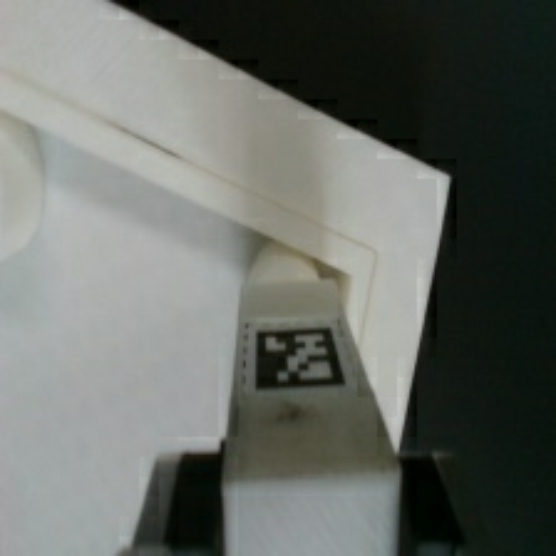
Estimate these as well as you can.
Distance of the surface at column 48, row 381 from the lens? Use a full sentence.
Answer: In this image, the depth of the surface at column 48, row 381 is roughly 16.4cm.
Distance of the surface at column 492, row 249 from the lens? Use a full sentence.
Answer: In this image, the depth of the surface at column 492, row 249 is roughly 16.4cm.
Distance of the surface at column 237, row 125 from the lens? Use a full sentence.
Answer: In this image, the depth of the surface at column 237, row 125 is roughly 12.8cm.
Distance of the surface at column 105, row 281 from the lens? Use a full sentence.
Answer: In this image, the depth of the surface at column 105, row 281 is roughly 15.9cm.
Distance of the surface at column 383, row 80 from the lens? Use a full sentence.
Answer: In this image, the depth of the surface at column 383, row 80 is roughly 15.5cm.
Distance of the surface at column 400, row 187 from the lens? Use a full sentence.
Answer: In this image, the depth of the surface at column 400, row 187 is roughly 13.3cm.
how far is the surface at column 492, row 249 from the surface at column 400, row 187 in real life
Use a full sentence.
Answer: Measured in 3D, the distance from the surface at column 400, row 187 to the surface at column 492, row 249 is 5.8cm.
